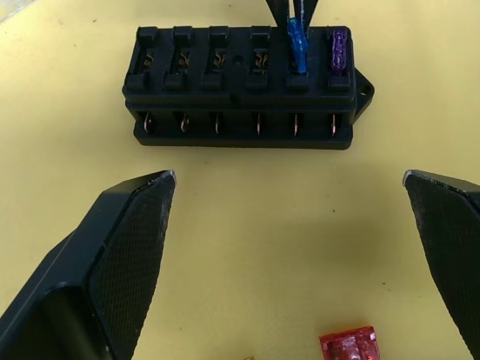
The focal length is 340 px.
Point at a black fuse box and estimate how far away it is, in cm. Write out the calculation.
Pixel: (216, 86)
Edge pixels: (123, 85), (373, 88)
Span in pixels = sqrt((373 - 123)**2 + (88 - 85)**2) = 250 px
Physical span ~ 10.1 cm
Depth = focal length * physical span / span in pixels = 340 * 10.1 / 250 = 13.7 cm
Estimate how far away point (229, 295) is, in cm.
11.9
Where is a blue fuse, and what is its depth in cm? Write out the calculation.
Pixel: (299, 44)
Edge pixels: (294, 18), (305, 72)
Span in pixels = sqrt((305 - 294)**2 + (72 - 18)**2) = 55 px
Physical span ~ 2.0 cm
Depth = focal length * physical span / span in pixels = 340 * 2.0 / 55 = 12.4 cm
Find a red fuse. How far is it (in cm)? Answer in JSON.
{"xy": [350, 347], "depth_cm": 10.6}
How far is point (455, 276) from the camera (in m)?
0.077
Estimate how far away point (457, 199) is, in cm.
7.6
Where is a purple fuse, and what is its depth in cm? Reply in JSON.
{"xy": [340, 34], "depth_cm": 13.1}
